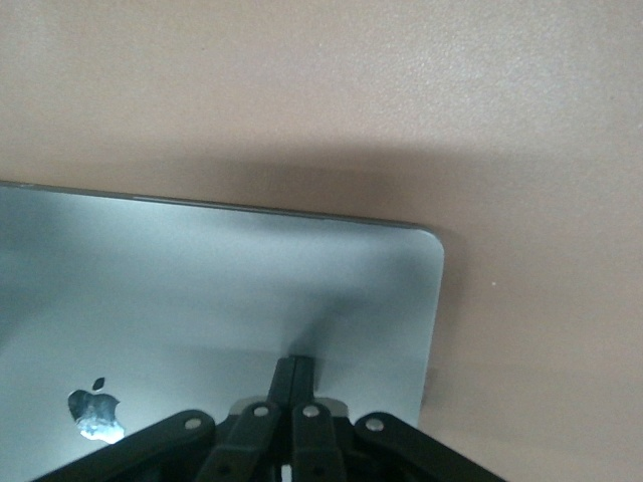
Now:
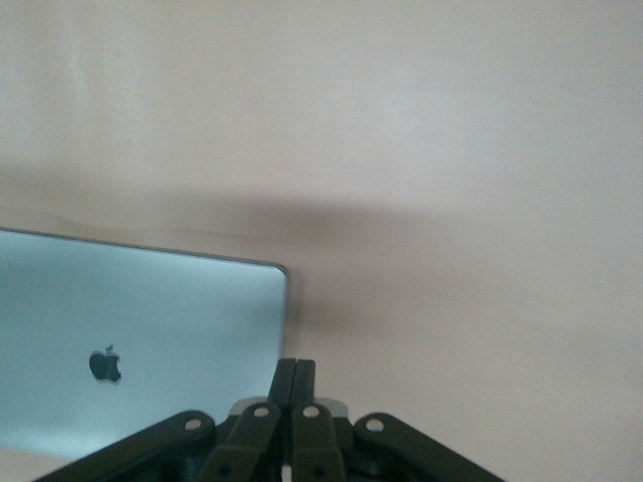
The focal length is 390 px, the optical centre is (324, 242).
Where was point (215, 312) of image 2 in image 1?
[285, 323]
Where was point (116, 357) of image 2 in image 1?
[110, 395]
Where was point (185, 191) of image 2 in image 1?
[214, 71]
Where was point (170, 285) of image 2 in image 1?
[194, 269]
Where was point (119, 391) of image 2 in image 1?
hidden
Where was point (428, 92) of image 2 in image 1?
out of view
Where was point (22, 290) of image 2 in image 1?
out of view
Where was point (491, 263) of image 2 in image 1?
out of view
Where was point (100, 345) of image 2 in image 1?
[83, 376]
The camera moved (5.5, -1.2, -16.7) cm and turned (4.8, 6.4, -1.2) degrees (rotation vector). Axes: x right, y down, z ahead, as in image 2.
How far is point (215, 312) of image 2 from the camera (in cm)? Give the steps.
Same point in image 1: (285, 323)
Lens distortion: small
Without the rotation = (285, 323) rotated by (-4.8, -6.4, 1.2) degrees = (237, 358)
Shift in y = 358 - 312 = 46 px
Pixels from centre = 358 - 242 = 116 px
Depth = (focal length * move down - pixels from centre * move ahead) / shift = (390 * (-1.2) - 116 * (-16.7)) / 46 = (-468 - (-1937.2)) / 46 = 1469.2 / 46 = 31.9 cm
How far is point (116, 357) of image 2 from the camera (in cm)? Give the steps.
Same point in image 1: (110, 395)
Lens distortion: small
Without the rotation = (110, 395) rotated by (-4.8, -6.4, 1.2) degrees = (35, 442)
Shift in y = 442 - 357 = 85 px
Pixels from centre = 442 - 242 = 200 px
Depth = (focal length * move down - pixels from centre * move ahead) / shift = (390 * (-1.2) - 200 * (-16.7)) / 85 = (-468 - (-3340)) / 85 = 2872 / 85 = 33.8 cm
